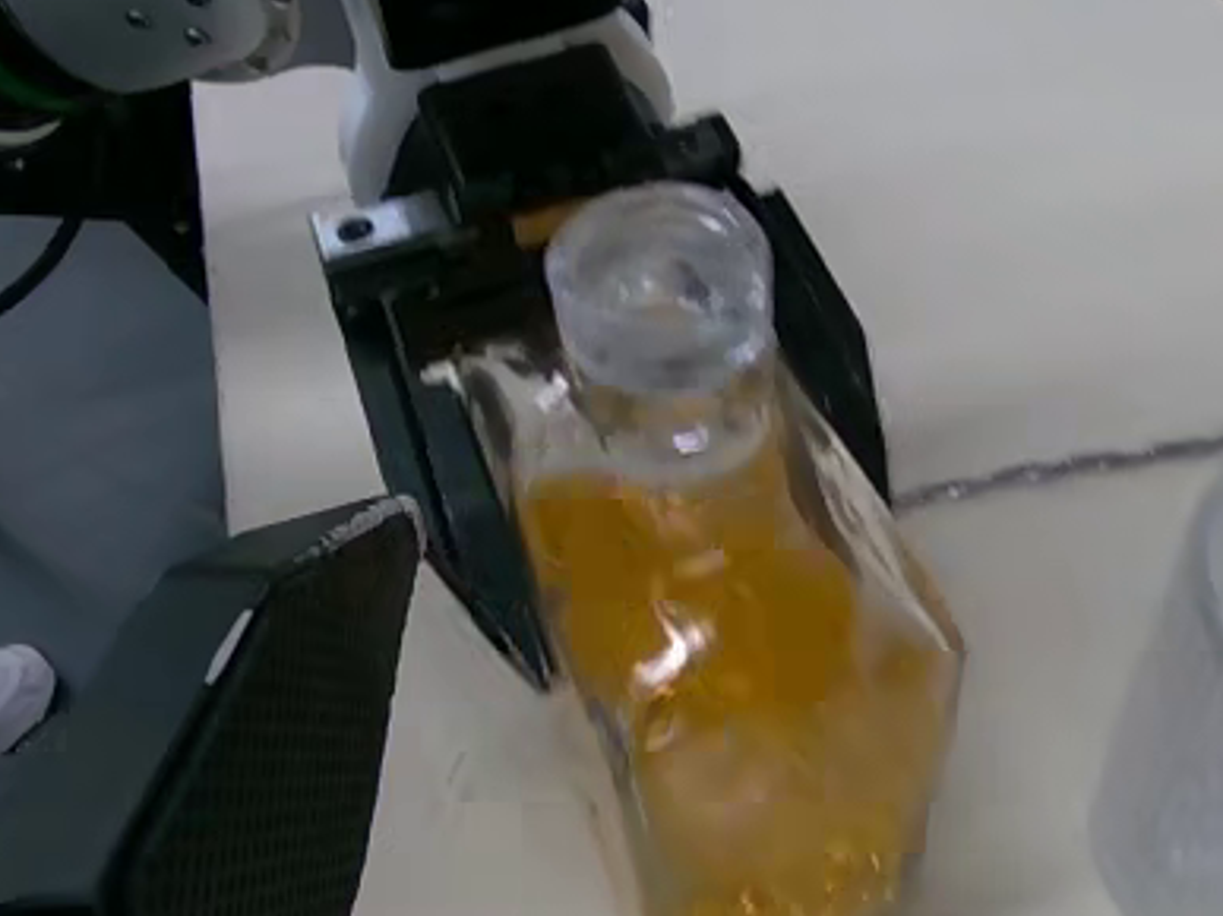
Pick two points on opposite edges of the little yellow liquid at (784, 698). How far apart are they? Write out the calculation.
True size ≈ 5.0 cm
Edge pixels: (625, 749), (944, 648)
Size in pixels = √((944 - 625)² + (749 - 648)²) = 335 px
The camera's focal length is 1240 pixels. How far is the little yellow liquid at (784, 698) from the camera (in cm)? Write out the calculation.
Depth = focal length · true size / size in pixels = 1240 · 5.0 / 335 = 18.5 cm
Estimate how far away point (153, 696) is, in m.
0.066
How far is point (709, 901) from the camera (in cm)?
19.6
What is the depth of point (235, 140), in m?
0.442
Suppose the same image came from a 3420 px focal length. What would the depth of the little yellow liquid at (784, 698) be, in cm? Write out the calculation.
Depth = focal length · true size / size in pixels = 3420 · 5.0 / 335 = 51.0 cm
